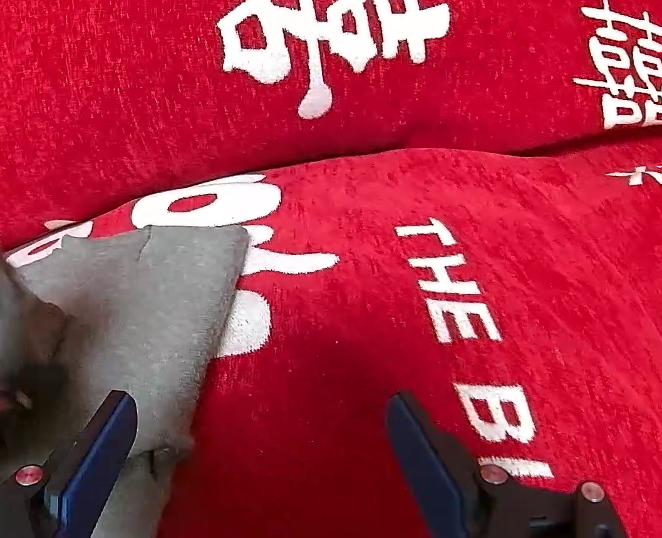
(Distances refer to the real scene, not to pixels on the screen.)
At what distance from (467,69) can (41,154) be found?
390 millimetres

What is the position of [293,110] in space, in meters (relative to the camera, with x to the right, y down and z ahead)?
(-0.027, -0.130, 0.297)

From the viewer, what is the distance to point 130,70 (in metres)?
0.252

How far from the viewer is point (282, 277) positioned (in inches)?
8.87

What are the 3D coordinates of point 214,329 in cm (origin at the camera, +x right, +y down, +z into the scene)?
(-5.8, 3.0, 18.5)

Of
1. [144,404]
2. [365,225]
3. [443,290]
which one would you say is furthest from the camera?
[365,225]

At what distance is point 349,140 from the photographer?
12.97 inches

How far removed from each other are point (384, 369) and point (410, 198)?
0.490 ft

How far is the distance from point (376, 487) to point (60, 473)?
109mm

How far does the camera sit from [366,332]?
0.185 metres

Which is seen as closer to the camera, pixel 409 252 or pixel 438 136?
pixel 409 252

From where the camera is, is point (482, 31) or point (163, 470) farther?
point (482, 31)

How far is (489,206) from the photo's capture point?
0.262m

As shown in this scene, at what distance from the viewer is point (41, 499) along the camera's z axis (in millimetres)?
53

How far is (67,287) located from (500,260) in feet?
0.976

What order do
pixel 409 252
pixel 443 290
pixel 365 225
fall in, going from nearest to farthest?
pixel 443 290 < pixel 409 252 < pixel 365 225

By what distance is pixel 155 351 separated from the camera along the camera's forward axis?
175mm

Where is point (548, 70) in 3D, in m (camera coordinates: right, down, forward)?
(0.210, -0.183, 0.283)

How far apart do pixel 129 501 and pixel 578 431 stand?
7.42 inches

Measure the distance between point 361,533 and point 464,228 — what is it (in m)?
0.191

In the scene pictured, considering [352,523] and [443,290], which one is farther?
[443,290]

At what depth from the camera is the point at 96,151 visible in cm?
28.9

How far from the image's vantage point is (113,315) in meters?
0.203
